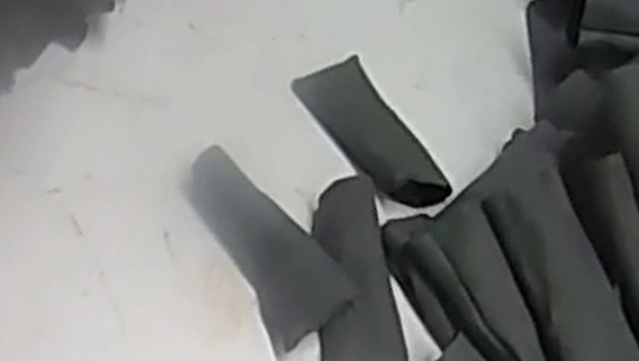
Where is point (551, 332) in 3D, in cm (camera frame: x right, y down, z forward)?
(10.0, 6.6, 45.6)

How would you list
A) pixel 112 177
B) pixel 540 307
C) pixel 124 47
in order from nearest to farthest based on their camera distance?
pixel 540 307, pixel 112 177, pixel 124 47

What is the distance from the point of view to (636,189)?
1.539 feet

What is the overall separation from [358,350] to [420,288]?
46mm

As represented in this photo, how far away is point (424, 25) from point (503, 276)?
21.1 cm

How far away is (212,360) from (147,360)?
0.099 ft

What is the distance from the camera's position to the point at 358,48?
60.9 centimetres

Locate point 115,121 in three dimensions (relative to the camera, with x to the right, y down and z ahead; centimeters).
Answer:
(-11.1, -3.2, 54.2)

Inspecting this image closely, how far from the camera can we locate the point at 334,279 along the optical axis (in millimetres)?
483

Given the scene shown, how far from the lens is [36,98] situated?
53.6 cm

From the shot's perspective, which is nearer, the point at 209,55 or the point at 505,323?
the point at 505,323

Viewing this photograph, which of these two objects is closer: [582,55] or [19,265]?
[19,265]

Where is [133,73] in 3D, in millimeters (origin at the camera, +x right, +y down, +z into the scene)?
(-106, -61, 568)

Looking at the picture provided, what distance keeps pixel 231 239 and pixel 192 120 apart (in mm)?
86

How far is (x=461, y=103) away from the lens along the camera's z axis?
0.596 metres

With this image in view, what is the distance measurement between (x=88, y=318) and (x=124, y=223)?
57mm

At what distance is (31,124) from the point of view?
52.7 cm

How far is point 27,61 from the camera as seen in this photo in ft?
1.785

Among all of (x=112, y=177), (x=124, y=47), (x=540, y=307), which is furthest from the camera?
(x=124, y=47)

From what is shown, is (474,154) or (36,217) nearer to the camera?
(36,217)

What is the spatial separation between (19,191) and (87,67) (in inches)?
3.60

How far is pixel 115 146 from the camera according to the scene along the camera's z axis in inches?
20.93

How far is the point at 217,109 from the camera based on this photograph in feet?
1.848
